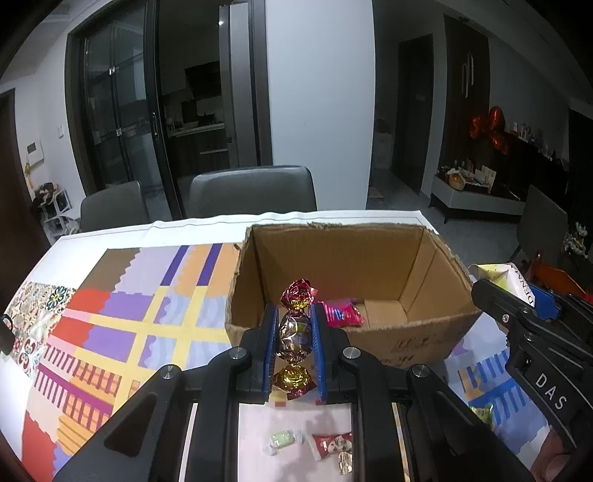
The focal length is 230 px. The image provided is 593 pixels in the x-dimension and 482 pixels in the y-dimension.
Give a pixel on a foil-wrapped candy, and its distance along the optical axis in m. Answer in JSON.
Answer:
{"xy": [294, 333], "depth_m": 0.104}

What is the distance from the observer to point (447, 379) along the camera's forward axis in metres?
0.230

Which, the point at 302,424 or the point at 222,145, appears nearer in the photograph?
the point at 302,424

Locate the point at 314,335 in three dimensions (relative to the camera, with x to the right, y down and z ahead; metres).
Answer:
(0.009, 0.036, 0.093)

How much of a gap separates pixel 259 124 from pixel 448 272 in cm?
120.9

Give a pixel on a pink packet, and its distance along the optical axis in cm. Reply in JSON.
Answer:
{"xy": [340, 313], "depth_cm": 30.5}

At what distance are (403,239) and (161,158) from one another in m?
1.552

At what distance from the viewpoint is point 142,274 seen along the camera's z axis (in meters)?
0.428

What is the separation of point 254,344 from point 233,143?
158.1cm

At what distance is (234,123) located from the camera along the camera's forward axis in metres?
1.299

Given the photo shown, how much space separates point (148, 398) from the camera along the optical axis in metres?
0.049

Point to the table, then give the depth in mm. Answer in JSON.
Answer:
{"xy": [334, 216], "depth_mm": 595}

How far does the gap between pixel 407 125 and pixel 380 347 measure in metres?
3.326

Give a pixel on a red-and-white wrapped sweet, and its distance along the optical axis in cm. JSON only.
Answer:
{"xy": [331, 443], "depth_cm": 17.7}

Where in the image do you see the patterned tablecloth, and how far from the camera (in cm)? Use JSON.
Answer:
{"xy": [122, 296], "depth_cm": 37.1}

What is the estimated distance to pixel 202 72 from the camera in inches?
91.80

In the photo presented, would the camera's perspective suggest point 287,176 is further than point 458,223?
No

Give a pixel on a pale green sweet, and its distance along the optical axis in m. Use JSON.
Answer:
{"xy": [280, 439], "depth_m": 0.190}

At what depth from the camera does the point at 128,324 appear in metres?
0.319

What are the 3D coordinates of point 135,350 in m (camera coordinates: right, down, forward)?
(-0.256, 0.160, 0.280)

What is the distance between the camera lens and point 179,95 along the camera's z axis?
2.609 metres

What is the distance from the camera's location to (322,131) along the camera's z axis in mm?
1144

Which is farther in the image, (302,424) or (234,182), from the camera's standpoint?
(234,182)
